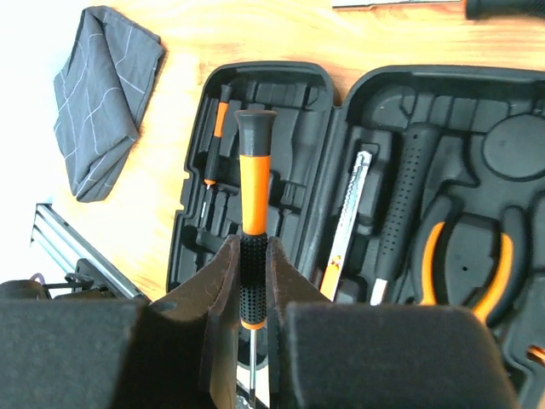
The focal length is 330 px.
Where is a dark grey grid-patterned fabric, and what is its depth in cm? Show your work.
Location: (105, 81)
Endpoints: (71, 189), (124, 17)
Size in pixels = √((124 - 71)² + (189 - 17)²) = 180 px
Real size ≈ 26.0 cm
Depth = focal length × real size / size in pixels = 330 × 26.0 / 180 = 47.7 cm
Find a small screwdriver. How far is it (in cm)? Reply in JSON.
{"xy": [254, 123], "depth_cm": 11.8}
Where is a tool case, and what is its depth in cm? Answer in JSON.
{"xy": [490, 175], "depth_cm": 19.7}
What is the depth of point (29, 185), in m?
0.612
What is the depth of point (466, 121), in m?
0.210
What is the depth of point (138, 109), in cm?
42.5
